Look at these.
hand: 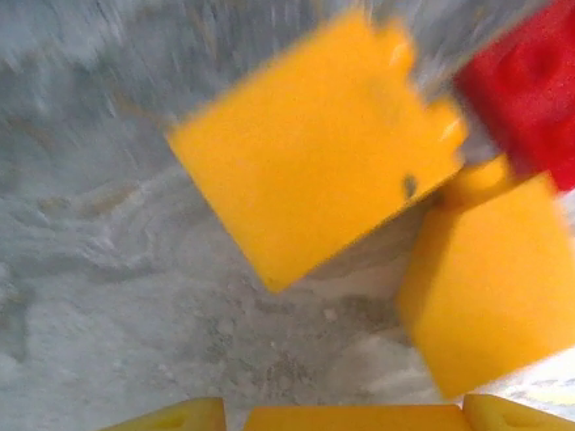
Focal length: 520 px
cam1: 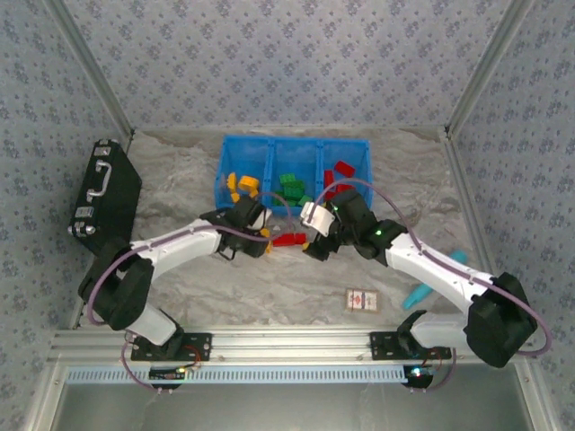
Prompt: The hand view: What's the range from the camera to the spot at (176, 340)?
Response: The spot at (176, 340) is at a depth of 4.8 in.

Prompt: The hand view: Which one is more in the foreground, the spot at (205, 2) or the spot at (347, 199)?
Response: Comparing the spot at (205, 2) and the spot at (347, 199), the smaller distance from the camera belongs to the spot at (347, 199).

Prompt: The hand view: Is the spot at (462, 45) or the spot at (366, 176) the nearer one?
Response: Of the two, the spot at (462, 45) and the spot at (366, 176), the one nearest the camera is the spot at (366, 176).

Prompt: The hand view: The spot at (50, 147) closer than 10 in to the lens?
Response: yep

